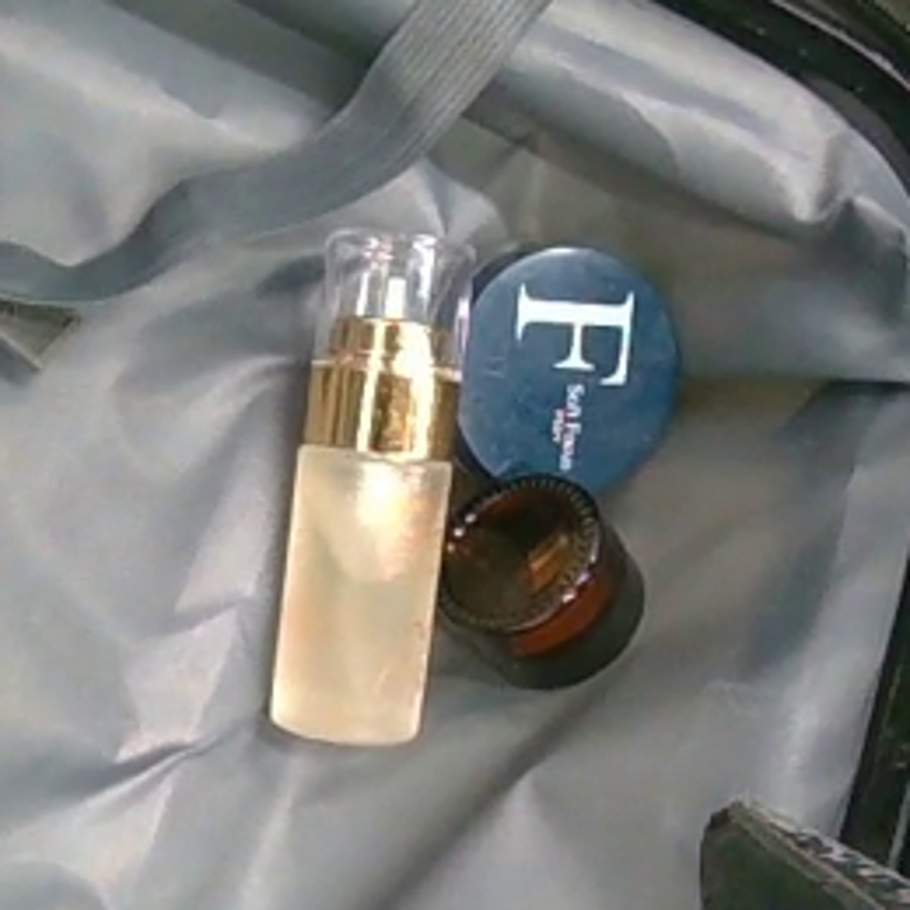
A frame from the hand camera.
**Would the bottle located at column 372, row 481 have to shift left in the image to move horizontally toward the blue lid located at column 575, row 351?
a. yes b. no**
b. no

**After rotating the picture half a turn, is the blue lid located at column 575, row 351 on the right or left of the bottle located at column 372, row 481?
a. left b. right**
a. left

